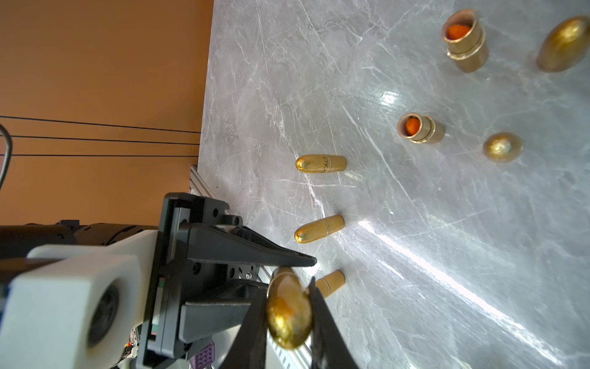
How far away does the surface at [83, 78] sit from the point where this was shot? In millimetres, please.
432 millimetres from the camera.
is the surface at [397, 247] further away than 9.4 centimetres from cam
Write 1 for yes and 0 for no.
1
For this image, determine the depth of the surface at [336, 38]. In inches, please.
Maybe 9.7 inches.
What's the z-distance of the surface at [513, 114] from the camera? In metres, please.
It's about 0.145 metres away.
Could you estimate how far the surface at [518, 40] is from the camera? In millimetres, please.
The surface at [518, 40] sits about 142 millimetres away.
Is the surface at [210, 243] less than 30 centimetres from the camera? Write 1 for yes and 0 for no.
1
